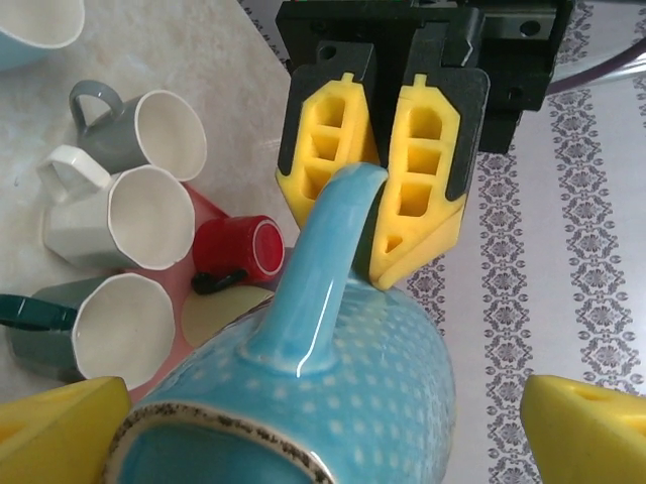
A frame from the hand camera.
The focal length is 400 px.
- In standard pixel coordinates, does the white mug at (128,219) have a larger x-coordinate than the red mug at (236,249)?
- no
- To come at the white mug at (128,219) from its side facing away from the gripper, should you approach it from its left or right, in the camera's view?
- left
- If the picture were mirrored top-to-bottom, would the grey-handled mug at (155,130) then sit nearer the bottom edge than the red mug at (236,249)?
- yes
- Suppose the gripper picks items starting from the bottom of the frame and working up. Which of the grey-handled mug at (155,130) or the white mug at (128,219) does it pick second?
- the grey-handled mug
